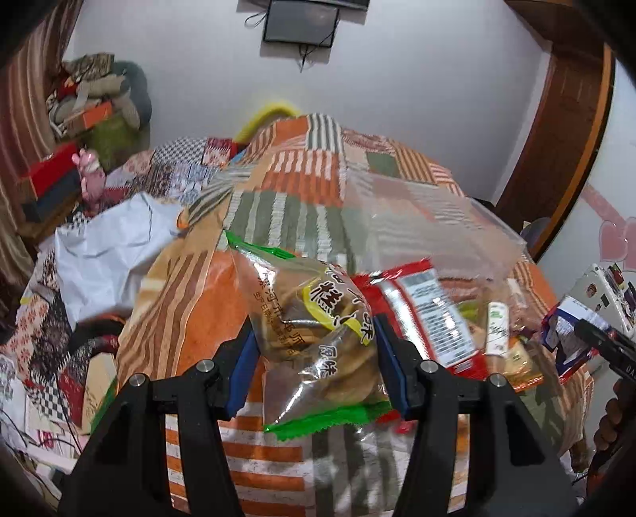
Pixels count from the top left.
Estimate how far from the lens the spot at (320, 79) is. 47.4 inches
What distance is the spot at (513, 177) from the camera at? 65.5 inches
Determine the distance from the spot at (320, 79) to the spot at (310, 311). 61.5 inches
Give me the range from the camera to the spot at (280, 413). 3.2 inches
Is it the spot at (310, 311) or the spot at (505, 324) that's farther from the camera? The spot at (505, 324)
